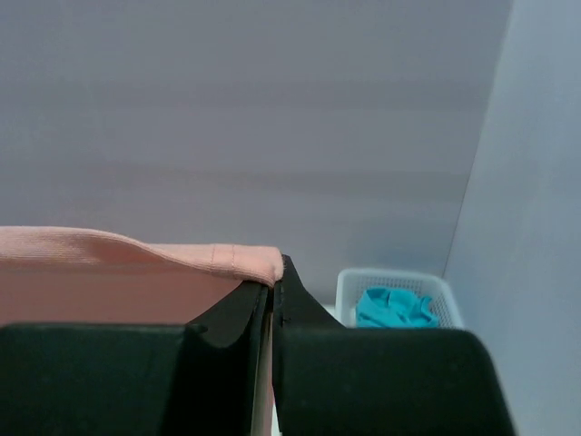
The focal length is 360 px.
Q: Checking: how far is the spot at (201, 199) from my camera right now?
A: about 86.1 cm
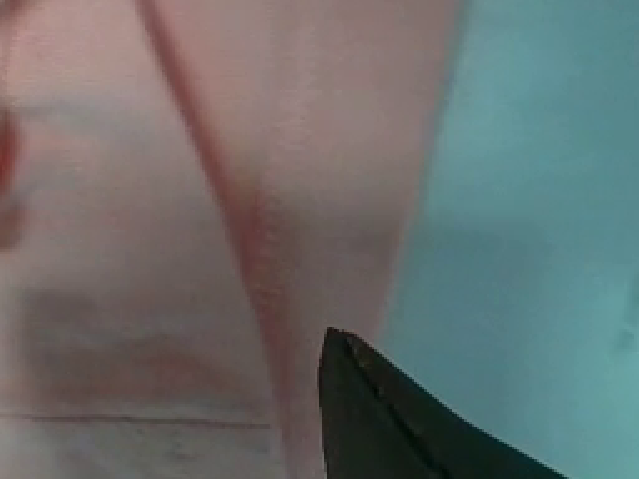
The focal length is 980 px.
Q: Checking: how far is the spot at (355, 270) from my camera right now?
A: about 16.0 cm
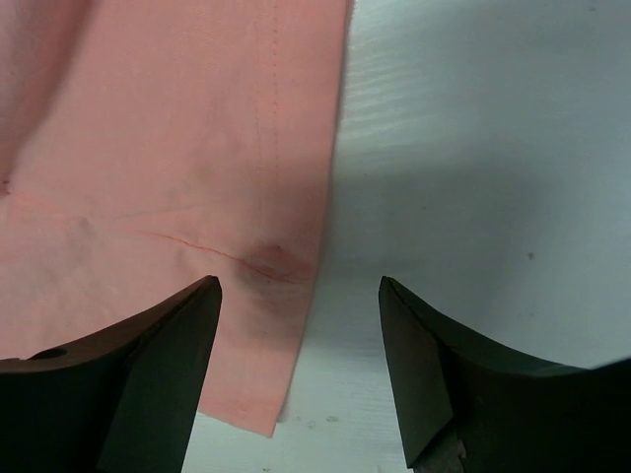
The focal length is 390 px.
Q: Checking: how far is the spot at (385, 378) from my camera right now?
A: about 18.6 cm
